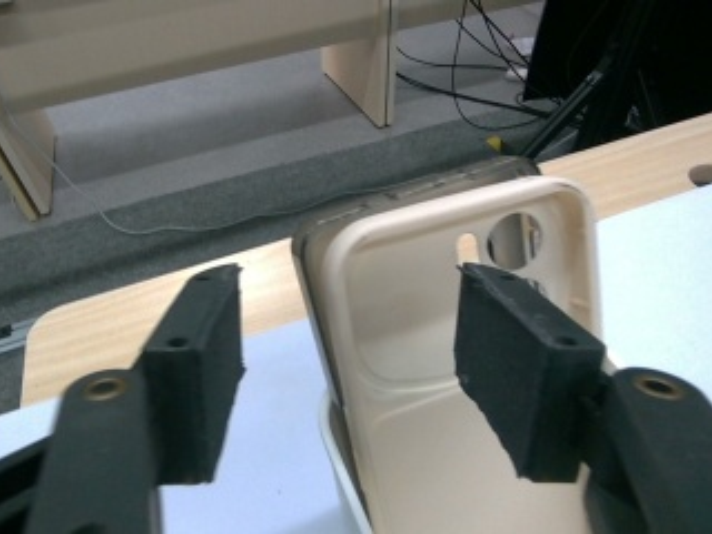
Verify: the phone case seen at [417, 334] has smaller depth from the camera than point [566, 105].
yes

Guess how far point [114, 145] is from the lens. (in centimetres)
172.8 centimetres

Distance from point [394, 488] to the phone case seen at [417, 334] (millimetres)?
50 millimetres

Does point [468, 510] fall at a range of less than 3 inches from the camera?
no

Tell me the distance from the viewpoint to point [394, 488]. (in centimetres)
15.2 centimetres

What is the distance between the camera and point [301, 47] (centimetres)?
145.7 centimetres

